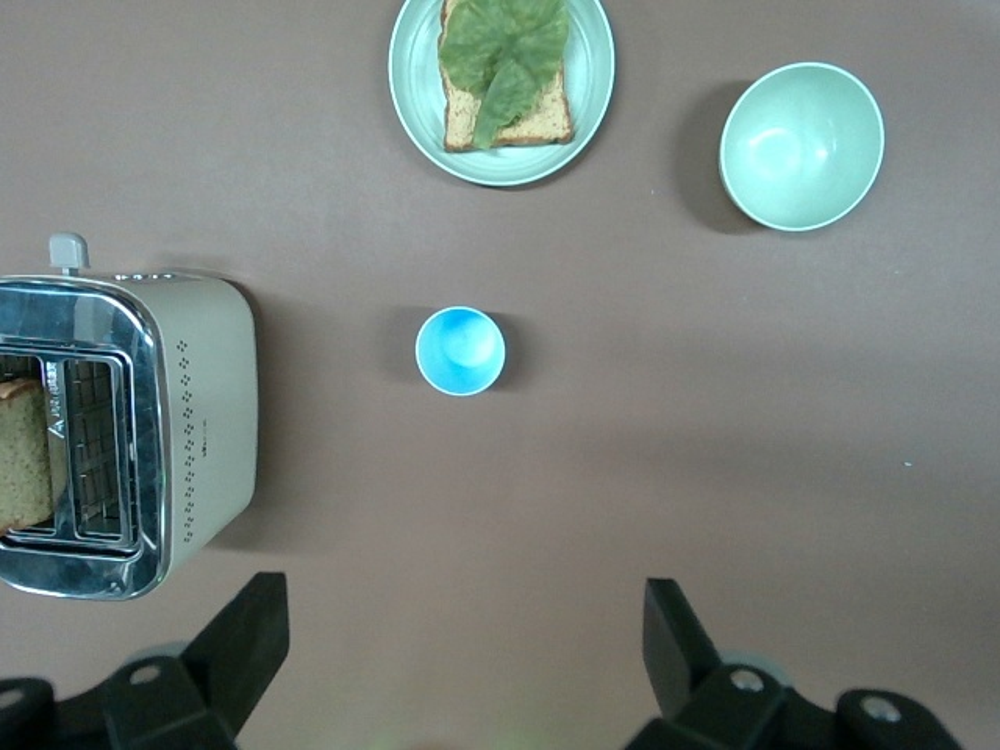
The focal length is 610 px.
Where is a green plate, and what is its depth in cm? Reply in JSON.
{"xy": [414, 78], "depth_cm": 54.4}
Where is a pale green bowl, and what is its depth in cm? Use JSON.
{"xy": [803, 133], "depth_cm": 53.8}
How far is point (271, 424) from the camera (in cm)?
62.5
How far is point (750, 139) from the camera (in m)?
0.539
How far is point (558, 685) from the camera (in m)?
0.668
